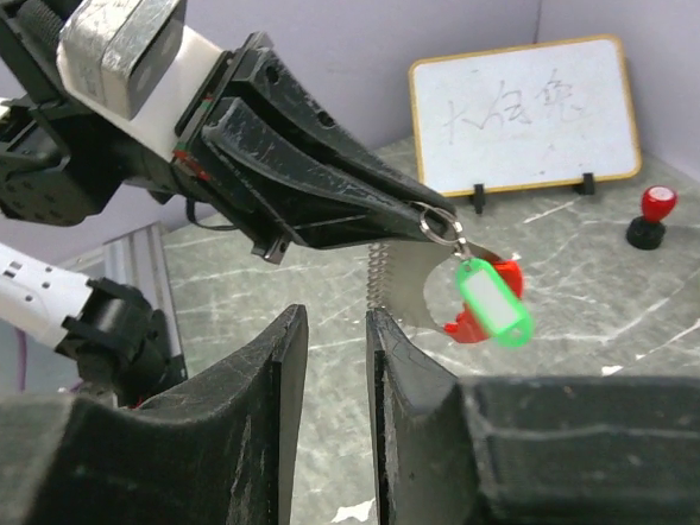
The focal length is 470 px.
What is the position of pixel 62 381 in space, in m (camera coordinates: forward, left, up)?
(0.581, 0.358, -0.149)

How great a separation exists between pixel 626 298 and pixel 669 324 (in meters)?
0.049

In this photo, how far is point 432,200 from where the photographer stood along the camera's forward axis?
234 mm

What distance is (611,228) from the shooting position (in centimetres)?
60.1

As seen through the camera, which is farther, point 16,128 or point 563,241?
point 563,241

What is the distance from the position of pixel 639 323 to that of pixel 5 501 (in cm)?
58.7

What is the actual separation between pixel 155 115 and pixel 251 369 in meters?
0.147

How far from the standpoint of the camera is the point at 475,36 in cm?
77.3

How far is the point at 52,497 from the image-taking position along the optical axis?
0.102 feet

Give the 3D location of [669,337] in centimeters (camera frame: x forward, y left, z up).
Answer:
(48.9, -34.0, -8.0)

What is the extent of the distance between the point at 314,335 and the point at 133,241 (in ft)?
1.215

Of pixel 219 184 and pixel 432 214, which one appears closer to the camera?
pixel 219 184

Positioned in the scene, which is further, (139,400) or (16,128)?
(139,400)

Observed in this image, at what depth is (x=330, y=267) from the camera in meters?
0.639

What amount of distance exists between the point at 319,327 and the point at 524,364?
240 millimetres

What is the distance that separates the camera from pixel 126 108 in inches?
6.83

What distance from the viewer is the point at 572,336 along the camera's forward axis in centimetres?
51.0

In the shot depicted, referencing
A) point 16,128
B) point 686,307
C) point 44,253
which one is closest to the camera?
point 16,128

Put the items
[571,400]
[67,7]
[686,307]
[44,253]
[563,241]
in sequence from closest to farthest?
[571,400], [67,7], [686,307], [563,241], [44,253]

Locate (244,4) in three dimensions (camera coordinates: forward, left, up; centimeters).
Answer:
(60.4, 13.8, 33.8)

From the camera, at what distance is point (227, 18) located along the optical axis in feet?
1.994

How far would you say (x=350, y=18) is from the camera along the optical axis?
2.202ft

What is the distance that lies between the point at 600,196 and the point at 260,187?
576mm
